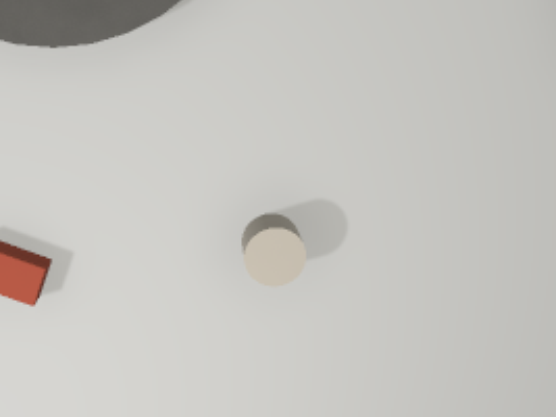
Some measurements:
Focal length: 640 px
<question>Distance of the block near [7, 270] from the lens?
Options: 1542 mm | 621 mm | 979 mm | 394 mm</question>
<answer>394 mm</answer>
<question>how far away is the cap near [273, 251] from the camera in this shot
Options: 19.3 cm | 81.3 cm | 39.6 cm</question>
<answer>39.6 cm</answer>
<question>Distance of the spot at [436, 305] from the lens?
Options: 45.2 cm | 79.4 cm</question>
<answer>45.2 cm</answer>
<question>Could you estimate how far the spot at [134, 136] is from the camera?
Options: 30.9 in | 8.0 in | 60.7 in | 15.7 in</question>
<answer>15.7 in</answer>
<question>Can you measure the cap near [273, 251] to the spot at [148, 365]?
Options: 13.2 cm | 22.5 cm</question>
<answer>13.2 cm</answer>
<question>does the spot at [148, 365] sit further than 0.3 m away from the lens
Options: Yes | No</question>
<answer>Yes</answer>
